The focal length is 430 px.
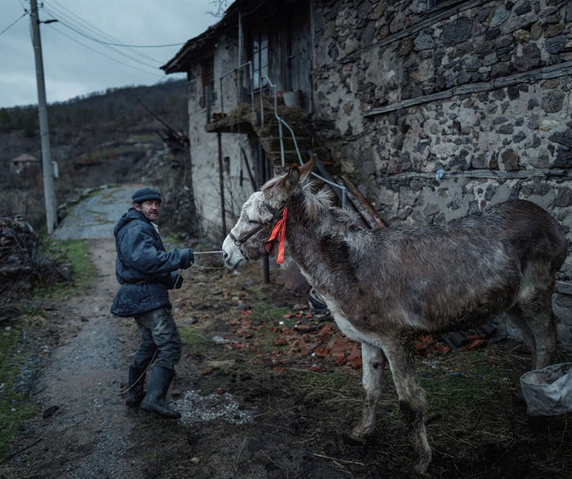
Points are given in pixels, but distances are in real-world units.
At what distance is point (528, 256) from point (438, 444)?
1.73 meters

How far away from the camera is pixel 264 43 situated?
11234 mm

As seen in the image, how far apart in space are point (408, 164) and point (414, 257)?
12.6 ft

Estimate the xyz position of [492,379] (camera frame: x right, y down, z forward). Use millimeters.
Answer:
(2241, 1520, 4656)

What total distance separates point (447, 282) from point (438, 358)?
245 cm

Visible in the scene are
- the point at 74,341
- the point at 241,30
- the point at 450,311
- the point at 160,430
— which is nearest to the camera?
the point at 450,311

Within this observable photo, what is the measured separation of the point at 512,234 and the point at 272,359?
11.0 feet

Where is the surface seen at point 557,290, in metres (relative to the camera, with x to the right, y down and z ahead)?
(3.12, 0.58, 4.92)

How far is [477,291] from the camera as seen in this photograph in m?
3.19

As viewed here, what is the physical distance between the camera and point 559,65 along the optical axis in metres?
4.61

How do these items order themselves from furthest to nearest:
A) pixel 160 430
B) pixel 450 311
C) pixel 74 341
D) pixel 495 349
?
1. pixel 74 341
2. pixel 495 349
3. pixel 160 430
4. pixel 450 311

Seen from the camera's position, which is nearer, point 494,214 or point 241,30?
point 494,214

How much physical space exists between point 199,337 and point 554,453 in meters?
4.58

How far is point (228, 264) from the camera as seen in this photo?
3469mm

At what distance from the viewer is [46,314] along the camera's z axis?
24.4ft

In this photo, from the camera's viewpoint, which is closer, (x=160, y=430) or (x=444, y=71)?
(x=160, y=430)

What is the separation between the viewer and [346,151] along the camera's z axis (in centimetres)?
820

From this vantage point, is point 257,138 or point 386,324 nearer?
point 386,324

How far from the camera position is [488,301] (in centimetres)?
322

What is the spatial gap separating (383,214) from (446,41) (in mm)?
2792

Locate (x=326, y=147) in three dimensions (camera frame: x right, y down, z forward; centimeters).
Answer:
(81, -186, 866)

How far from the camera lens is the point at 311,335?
622cm

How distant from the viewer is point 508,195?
5.33 meters
